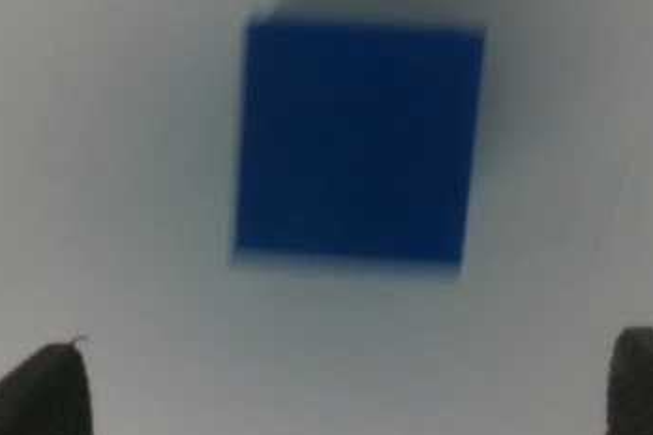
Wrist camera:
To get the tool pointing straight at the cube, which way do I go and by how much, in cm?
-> right by 0.4 cm; up by 1.8 cm
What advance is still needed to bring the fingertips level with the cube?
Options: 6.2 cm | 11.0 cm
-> 6.2 cm
